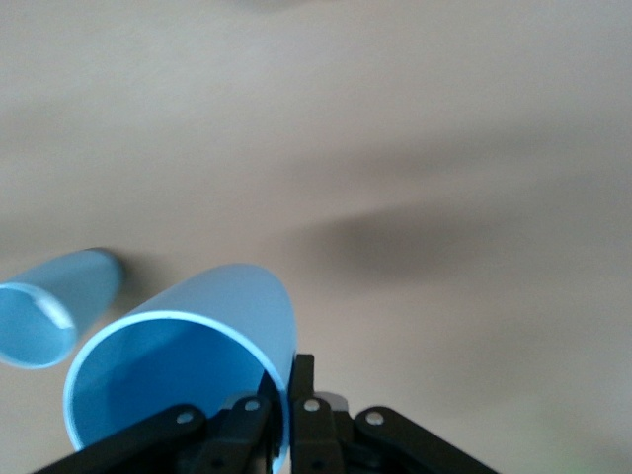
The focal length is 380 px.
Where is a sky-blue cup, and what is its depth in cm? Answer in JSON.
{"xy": [198, 345], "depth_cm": 20.9}
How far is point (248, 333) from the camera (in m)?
0.132
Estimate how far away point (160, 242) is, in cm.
38.6
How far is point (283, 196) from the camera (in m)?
0.369
